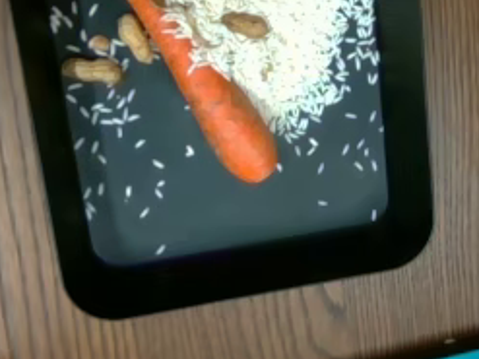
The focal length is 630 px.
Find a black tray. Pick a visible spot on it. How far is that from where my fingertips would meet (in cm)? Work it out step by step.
Where the fingertips would meet: pixel (257, 333), depth ≈ 9.5 cm
Black tray: pixel (233, 241), depth ≈ 34.9 cm
Ahead = object depth - fingertip depth = 34.9 - 9.5 = 25.4 cm
Right of the fingertips ≈ -1.6 cm
Down from the fingertips ≈ 3.8 cm
Total distance = √(ahead² + right² + down²) = √(25.4² + (-1.6)² + 3.8²) = 25.7 cm
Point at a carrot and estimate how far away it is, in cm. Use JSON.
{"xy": [229, 119], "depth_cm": 31.1}
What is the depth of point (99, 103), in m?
0.322
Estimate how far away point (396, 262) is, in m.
0.367
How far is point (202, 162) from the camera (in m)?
0.337
